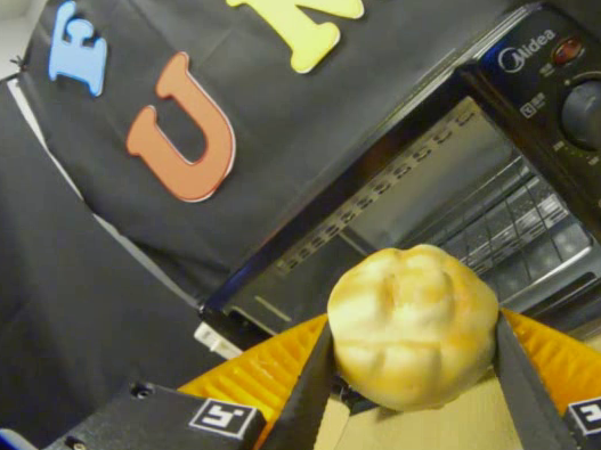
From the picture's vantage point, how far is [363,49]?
21.58 inches

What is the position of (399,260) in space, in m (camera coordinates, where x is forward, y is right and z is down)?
(0.142, 0.039, 0.017)

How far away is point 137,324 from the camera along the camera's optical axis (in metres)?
0.88

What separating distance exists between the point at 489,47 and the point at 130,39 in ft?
2.97

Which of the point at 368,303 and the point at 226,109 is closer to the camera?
the point at 368,303

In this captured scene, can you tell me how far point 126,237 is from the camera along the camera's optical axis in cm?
100.3

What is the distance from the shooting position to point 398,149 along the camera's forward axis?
16.8 cm

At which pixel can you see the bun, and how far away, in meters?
[412, 324], 0.119 meters

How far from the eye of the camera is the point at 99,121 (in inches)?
34.44

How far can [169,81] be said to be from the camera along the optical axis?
73.5cm

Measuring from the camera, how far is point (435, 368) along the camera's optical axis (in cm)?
11.1

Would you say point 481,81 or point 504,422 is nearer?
point 481,81

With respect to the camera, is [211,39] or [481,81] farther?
[211,39]

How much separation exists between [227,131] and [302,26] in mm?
286

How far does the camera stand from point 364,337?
12.4 centimetres

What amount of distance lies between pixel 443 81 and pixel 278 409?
159 millimetres

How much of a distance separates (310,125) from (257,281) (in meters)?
0.48

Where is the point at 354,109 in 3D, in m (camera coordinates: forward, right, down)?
(0.603, 0.088, -0.227)
